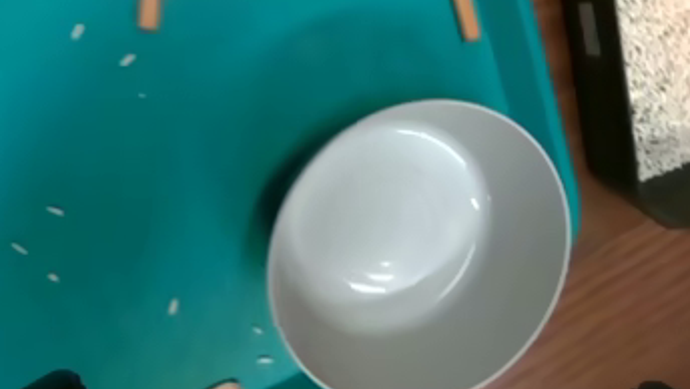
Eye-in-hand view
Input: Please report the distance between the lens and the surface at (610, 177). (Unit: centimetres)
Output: roughly 29.0 centimetres
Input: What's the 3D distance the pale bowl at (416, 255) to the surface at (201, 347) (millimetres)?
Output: roughly 99 millimetres
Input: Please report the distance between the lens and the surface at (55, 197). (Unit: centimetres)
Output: roughly 24.4 centimetres
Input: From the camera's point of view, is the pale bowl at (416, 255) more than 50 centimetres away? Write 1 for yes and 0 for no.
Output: 0
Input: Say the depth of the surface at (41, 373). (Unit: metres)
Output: roughly 0.258 metres
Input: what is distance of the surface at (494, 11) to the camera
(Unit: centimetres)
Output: roughly 26.9 centimetres
